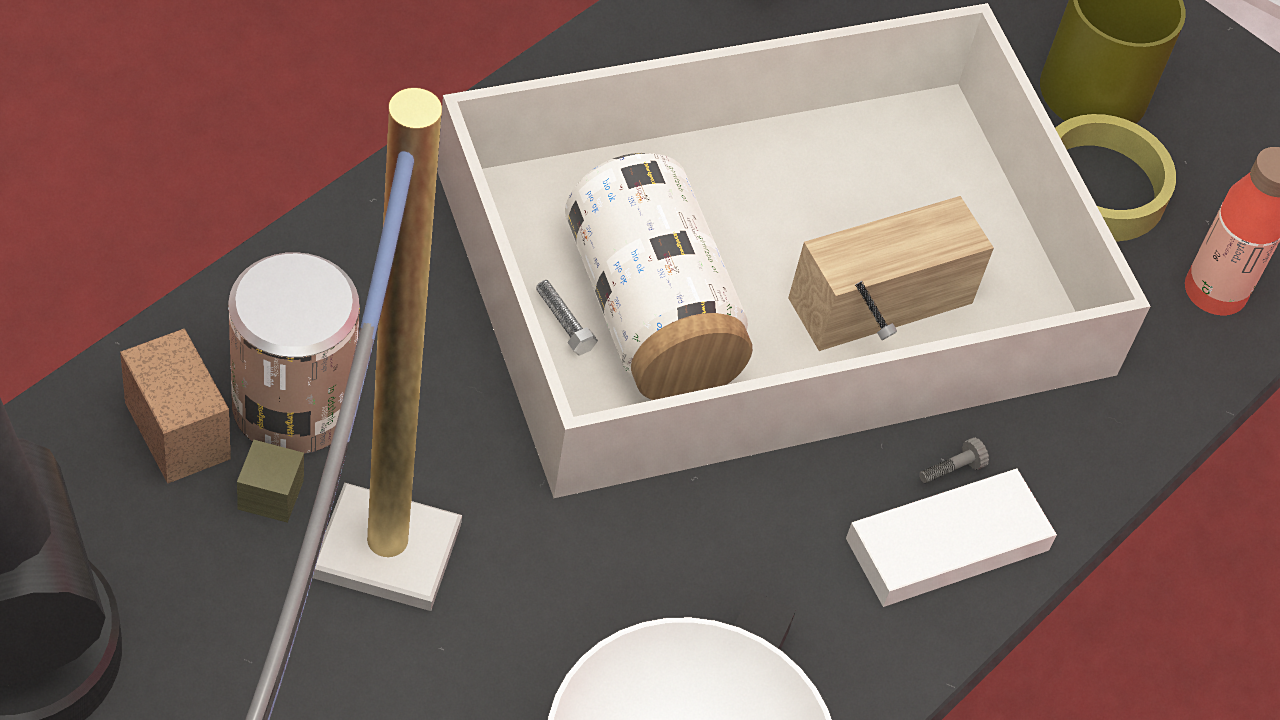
In this picture, how far from the camera is the box at column 176, row 405 (cm)? 140 cm.
Estimate the distance from the camera to the bolt at column 874, row 309. (Unit: cm) 149 cm.
From the camera's point of view, is the spot at pixel column 1162, row 151 or the spot at pixel column 364, row 150 farther away? The spot at pixel column 364, row 150.
In the actual world, the box at column 176, row 405 is how far from the spot at pixel column 1055, row 290 (cm)? 58 cm.
